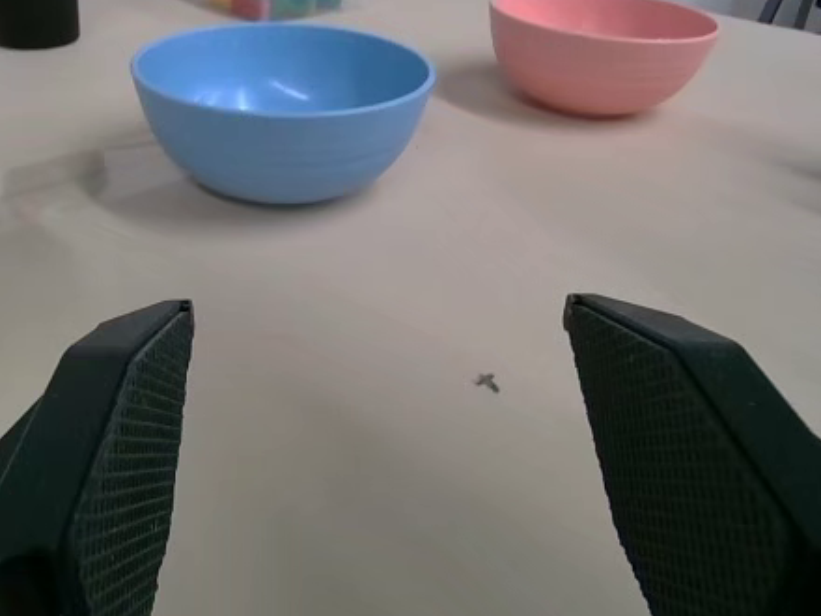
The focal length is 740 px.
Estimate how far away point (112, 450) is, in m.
0.068
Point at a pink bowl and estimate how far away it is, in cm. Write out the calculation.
Pixel: (588, 51)
Opposite edges: (495, 52), (709, 52)
Span in the image = 709 - 495 = 214 px
Real span ≈ 11.3 cm
Distance from the camera = focal length · real span / span in the image = 740 · 11.3 / 214 = 39.1 cm
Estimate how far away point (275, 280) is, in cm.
27.5
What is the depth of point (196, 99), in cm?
35.6
